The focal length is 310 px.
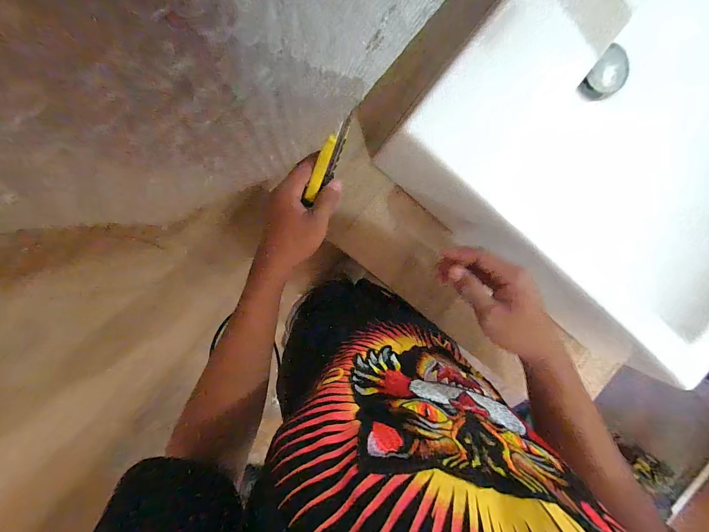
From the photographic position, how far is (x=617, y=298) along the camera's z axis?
1.967 feet

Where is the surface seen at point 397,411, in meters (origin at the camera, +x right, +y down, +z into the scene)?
(0.031, 0.106, 0.229)

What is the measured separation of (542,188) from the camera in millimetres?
688

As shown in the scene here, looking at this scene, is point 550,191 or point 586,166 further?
point 550,191

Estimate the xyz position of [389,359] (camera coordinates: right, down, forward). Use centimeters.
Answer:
(3.3, 8.8, 29.7)

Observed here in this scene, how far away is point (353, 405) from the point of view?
22.9 centimetres

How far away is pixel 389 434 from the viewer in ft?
0.667

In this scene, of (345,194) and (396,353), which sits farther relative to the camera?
(345,194)

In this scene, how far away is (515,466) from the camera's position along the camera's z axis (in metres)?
0.203

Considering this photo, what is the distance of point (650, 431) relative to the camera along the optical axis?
1.438 meters

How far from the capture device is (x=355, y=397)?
0.776 feet

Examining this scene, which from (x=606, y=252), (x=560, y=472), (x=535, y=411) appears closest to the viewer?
(x=560, y=472)

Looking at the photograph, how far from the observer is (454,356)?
0.352m

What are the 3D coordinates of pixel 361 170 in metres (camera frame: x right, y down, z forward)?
(0.010, -0.135, 0.446)

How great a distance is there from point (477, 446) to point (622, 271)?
555 mm

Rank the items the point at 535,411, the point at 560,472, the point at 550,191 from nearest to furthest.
the point at 560,472, the point at 535,411, the point at 550,191

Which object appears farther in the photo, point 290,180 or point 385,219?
point 385,219

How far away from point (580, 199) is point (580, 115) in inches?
6.21

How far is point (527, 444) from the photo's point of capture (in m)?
0.230

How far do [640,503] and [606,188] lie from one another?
0.529 meters

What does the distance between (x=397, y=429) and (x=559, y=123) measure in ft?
2.274

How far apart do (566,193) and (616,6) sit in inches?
16.16

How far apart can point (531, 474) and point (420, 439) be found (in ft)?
0.236
